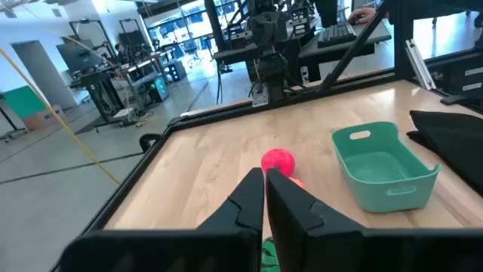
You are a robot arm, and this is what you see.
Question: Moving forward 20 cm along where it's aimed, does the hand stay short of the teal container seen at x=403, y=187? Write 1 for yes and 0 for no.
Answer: 0

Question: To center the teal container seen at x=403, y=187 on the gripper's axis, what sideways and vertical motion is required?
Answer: 18.4 cm right, 10.1 cm down

